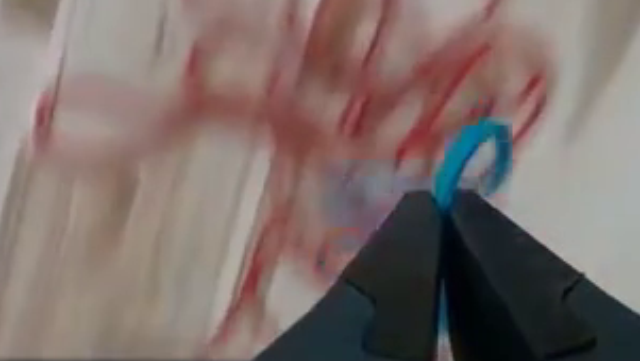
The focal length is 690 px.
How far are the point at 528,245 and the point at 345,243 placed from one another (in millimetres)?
177

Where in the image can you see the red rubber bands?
(315, 79)

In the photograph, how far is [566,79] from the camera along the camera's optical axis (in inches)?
9.70

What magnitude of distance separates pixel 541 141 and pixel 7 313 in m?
0.21

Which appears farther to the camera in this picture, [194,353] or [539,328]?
[194,353]

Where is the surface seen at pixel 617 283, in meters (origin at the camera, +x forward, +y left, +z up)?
(0.263, -0.116, -0.040)

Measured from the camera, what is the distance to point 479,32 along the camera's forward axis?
0.24 metres

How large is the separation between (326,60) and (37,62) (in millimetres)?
101

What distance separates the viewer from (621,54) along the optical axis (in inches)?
9.61

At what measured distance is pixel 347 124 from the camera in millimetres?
250

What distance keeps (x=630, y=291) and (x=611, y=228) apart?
27mm

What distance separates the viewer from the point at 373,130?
251 millimetres

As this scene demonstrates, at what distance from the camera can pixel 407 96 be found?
0.813ft

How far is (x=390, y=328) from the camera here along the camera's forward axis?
6.5 centimetres

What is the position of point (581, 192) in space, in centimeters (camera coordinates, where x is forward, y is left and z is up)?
(25.5, -9.9, -0.5)

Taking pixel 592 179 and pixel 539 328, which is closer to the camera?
pixel 539 328

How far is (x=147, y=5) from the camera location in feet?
0.80

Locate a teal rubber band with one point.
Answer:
(477, 156)

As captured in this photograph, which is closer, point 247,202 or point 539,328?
point 539,328
